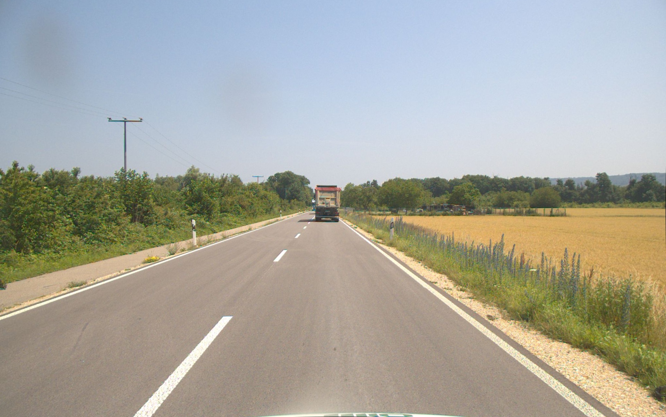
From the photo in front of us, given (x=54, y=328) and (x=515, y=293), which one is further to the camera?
(x=515, y=293)

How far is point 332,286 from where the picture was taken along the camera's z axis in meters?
10.8

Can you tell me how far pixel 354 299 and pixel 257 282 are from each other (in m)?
2.70

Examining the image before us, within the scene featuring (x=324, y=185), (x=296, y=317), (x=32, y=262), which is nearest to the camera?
(x=296, y=317)

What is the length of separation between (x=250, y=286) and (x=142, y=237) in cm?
1748

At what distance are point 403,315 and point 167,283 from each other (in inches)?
231

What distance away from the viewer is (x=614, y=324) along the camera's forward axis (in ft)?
25.4

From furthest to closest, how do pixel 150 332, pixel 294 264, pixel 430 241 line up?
pixel 430 241
pixel 294 264
pixel 150 332

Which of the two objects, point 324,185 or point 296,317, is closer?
point 296,317

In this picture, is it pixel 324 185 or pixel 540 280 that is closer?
pixel 540 280

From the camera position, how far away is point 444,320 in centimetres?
777

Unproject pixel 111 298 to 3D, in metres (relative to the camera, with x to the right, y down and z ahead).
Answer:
(-4.04, 1.58, 9.98)

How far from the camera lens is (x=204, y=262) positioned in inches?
637

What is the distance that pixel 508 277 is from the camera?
1078 centimetres

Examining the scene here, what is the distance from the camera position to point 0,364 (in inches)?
226

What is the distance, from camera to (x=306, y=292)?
393 inches

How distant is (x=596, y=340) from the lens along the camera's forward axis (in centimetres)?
666

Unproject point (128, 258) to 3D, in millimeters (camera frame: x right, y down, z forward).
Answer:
(-7904, 1917, 21121)

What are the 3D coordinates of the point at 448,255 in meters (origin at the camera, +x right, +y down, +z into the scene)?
(3.18, 1.38, 16.13)

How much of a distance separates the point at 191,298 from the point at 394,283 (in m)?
4.13

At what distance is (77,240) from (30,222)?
333 cm

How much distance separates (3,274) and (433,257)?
39.8ft

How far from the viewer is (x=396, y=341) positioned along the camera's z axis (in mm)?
6451
